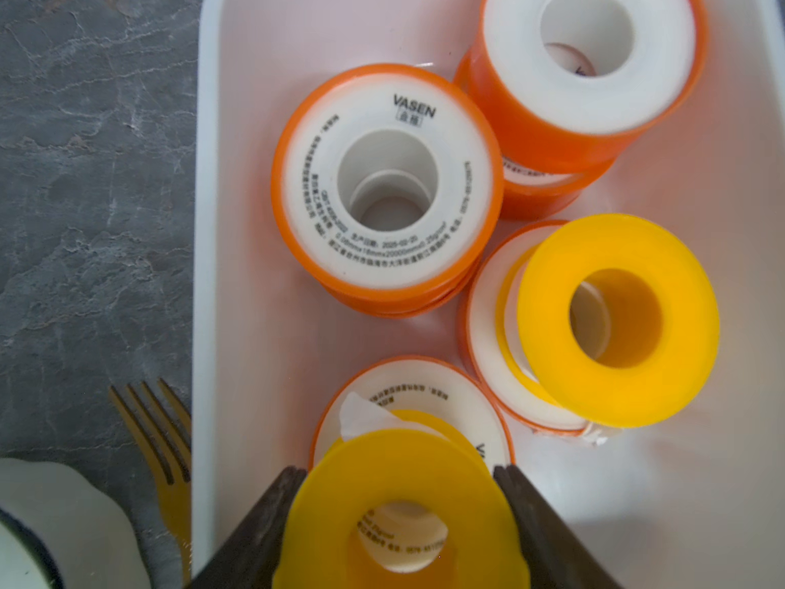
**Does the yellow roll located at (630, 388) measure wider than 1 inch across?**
Yes

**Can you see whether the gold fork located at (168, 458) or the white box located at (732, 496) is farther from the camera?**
The gold fork

